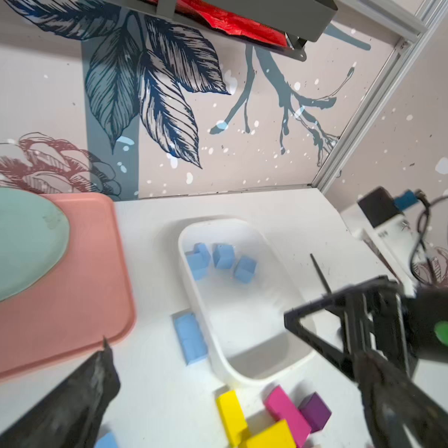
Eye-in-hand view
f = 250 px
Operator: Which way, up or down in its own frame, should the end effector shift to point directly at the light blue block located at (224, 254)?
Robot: Down.
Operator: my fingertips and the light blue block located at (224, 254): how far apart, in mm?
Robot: 351 millimetres.
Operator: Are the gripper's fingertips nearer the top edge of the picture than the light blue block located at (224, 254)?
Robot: No.
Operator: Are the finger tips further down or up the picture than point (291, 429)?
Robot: Up.
